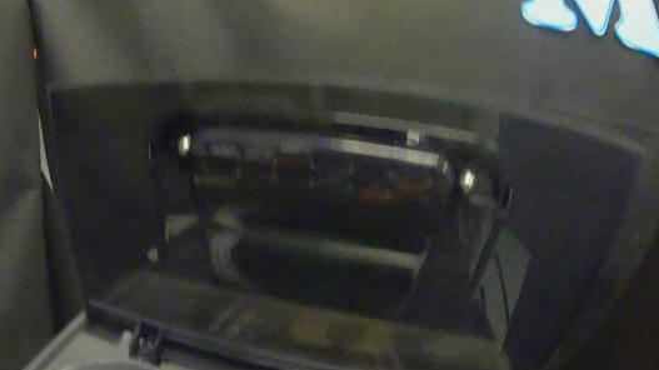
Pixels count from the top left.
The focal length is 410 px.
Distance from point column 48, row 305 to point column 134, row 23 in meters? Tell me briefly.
Best guess: 0.609 meters.
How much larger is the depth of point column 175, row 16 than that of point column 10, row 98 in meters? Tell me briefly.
About 0.110 meters.
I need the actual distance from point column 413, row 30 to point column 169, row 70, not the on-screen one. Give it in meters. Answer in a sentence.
They're about 0.427 meters apart.
